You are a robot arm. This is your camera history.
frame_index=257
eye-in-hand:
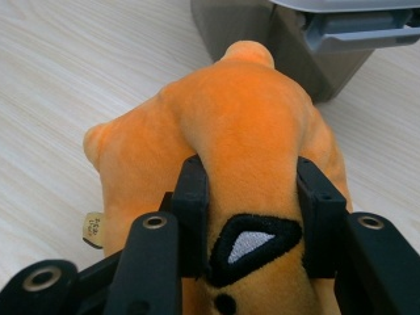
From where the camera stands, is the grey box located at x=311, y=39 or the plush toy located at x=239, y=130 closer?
The plush toy is closer to the camera.
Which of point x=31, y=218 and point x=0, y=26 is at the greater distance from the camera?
I'd go with point x=0, y=26.
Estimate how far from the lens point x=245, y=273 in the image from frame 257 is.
Its depth is about 7.4 cm.
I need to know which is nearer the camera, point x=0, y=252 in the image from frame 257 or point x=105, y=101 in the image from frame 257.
Point x=0, y=252 in the image from frame 257 is nearer.
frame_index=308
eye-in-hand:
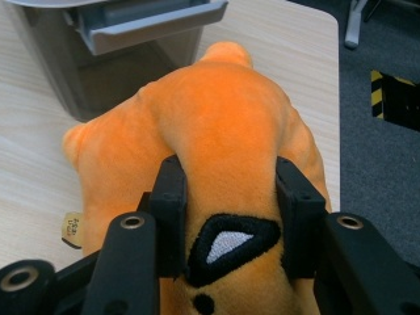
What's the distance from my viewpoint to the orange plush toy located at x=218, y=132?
8.6 cm or so.
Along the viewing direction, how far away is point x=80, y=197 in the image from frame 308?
Around 21.4 cm.
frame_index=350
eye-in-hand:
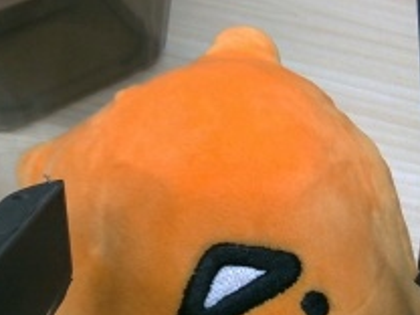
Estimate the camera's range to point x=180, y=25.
Depth: 29.6 cm.
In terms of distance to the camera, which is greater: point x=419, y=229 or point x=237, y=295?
Probably point x=419, y=229.
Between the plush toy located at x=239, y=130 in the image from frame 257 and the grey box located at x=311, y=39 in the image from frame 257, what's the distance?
13.5 cm
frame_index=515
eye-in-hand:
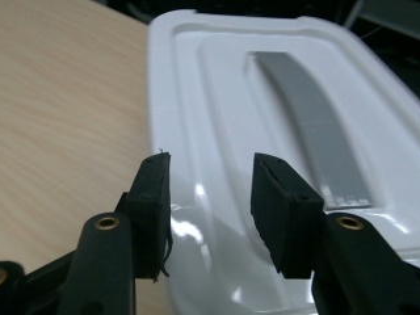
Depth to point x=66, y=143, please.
28.7 cm.
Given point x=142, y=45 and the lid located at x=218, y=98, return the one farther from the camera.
Looks like point x=142, y=45.
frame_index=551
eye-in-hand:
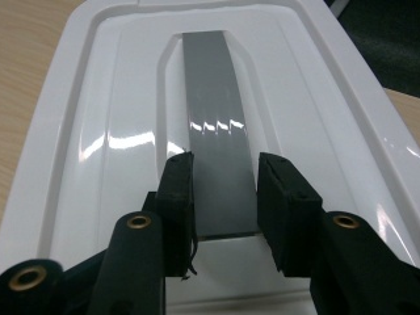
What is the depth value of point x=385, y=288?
It's roughly 5.0 cm from the lens.
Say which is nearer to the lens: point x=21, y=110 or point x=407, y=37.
Point x=21, y=110 sits closer.
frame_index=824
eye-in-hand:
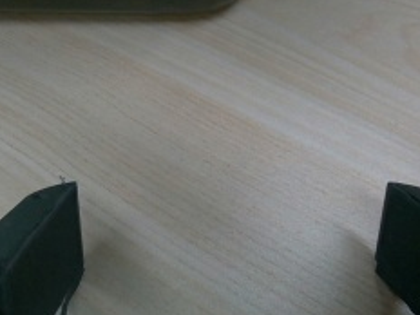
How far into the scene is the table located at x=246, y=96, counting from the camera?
Approximately 13.3 cm.
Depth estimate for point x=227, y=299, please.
Approximately 9.7 cm.
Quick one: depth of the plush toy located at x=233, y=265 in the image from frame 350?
It's about 8.7 cm away.
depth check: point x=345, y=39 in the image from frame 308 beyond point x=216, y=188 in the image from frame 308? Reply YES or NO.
YES.
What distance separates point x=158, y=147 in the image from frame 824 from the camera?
Around 12.1 cm.
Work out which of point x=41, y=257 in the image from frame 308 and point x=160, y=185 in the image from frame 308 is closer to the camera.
The nearer one is point x=160, y=185 in the image from frame 308.
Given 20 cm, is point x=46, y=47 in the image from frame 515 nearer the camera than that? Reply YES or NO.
NO.
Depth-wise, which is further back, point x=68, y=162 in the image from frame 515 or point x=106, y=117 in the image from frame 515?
Point x=106, y=117 in the image from frame 515 is further away.
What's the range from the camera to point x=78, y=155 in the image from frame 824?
11.9 cm from the camera.
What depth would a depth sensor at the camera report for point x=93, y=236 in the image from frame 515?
It's roughly 6.1 cm from the lens.
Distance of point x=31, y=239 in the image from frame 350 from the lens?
7.6 cm.
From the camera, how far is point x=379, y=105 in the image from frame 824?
Somewhere near 13.2 cm.
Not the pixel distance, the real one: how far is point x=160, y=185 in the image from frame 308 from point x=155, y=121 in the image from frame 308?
3.9 cm or so.
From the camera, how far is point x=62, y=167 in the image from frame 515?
About 26.8 cm.
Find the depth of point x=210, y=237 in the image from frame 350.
Estimated at 8.9 cm.
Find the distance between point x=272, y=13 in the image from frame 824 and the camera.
15.5 cm.
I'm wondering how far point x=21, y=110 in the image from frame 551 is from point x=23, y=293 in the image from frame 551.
They're about 32.9 cm apart.
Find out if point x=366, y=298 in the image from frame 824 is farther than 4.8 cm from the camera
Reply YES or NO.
YES.
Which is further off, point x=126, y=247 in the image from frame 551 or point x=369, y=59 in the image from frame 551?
Point x=369, y=59 in the image from frame 551 sits farther back.
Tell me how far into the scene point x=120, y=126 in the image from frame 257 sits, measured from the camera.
The depth is 13.8 cm.
